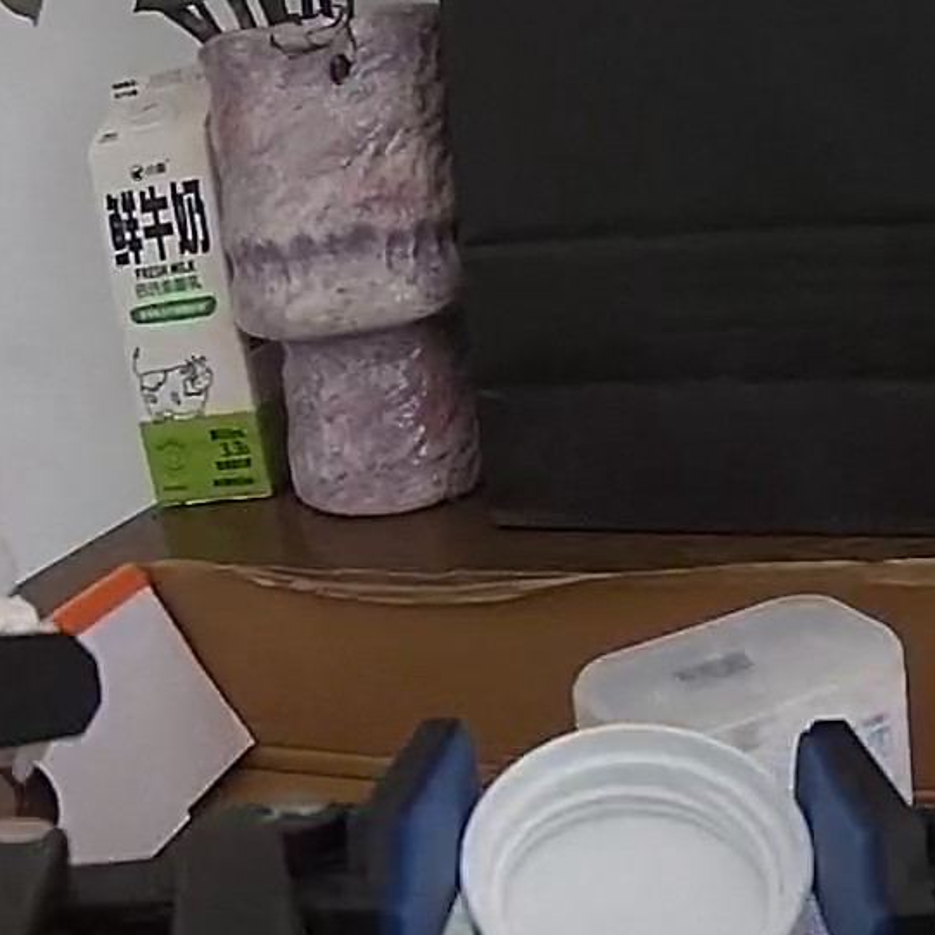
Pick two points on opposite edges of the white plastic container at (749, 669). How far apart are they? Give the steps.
True size ≈ 6.6 cm
Opposite edges: (572, 689), (908, 693)
Apparent size = √((908 − 572)² + (693 − 689)²) = 336 px
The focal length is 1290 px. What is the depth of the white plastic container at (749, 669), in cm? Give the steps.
Depth = focal length × true size / apparent size = 1290 × 6.6 / 336 = 25.3 cm
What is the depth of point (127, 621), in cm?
36.1
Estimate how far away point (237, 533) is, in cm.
61.9
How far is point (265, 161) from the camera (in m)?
0.561
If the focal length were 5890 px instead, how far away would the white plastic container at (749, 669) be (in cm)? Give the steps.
Depth = focal length × true size / apparent size = 5890 × 6.6 / 336 = 115.7 cm
